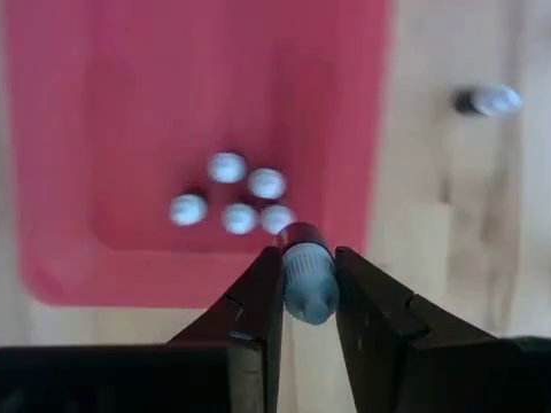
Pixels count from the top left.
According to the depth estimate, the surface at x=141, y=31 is 23.7 cm from the camera.
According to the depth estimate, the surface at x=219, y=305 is 7.1 cm from the camera.
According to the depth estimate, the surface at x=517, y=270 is 29.4 cm from the camera.
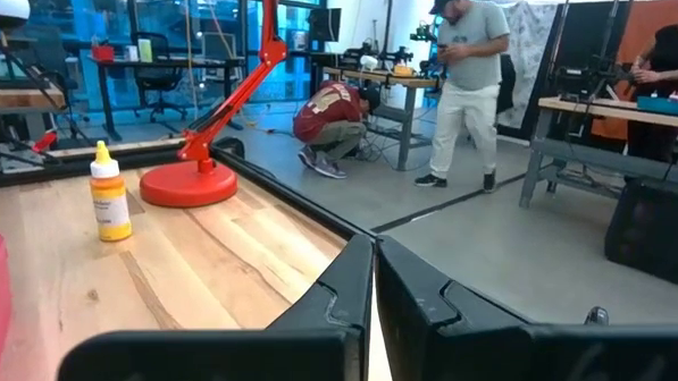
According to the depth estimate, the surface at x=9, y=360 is 28.3 cm from the camera.
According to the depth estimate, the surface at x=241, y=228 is 50.3 cm from the camera.
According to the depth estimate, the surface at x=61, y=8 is 333.8 cm from the camera.
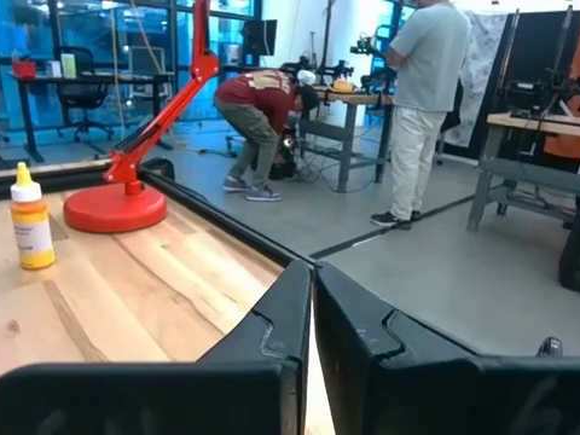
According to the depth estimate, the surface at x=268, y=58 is 377.4 cm from the camera.
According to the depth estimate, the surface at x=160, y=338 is 35.3 cm from the camera.
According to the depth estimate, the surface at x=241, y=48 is 384.1 cm from the camera.
